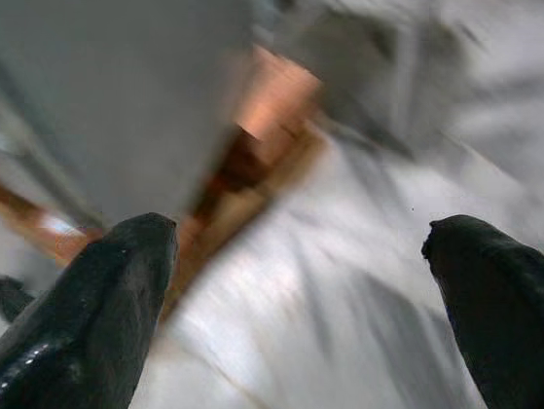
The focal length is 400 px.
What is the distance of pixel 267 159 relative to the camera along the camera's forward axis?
2.630ft

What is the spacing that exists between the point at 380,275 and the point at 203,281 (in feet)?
1.181

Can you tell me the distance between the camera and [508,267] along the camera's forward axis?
7.0 centimetres

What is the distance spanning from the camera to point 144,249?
0.258ft

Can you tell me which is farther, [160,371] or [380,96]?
[380,96]

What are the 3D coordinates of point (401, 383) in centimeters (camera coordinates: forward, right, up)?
(70.8, 23.5, -32.4)

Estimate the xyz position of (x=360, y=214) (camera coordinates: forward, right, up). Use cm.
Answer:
(86.3, 19.4, -2.2)

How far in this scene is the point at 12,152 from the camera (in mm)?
391

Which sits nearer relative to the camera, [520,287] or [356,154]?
[520,287]

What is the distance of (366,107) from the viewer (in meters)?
1.008

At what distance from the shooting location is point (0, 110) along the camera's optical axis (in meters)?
0.337

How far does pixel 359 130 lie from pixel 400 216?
0.246 meters

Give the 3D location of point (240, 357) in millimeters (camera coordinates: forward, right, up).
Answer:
(718, -57, -281)

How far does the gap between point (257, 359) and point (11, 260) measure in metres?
0.545

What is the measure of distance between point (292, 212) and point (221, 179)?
0.573 ft

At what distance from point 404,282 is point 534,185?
416mm

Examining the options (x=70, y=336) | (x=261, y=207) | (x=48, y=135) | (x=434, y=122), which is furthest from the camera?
(x=434, y=122)

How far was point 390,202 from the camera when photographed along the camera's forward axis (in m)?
0.879

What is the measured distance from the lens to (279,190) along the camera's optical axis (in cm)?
86.3

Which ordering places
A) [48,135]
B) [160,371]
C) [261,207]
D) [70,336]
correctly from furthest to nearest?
1. [261,207]
2. [160,371]
3. [48,135]
4. [70,336]

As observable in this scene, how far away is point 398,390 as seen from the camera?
0.703m
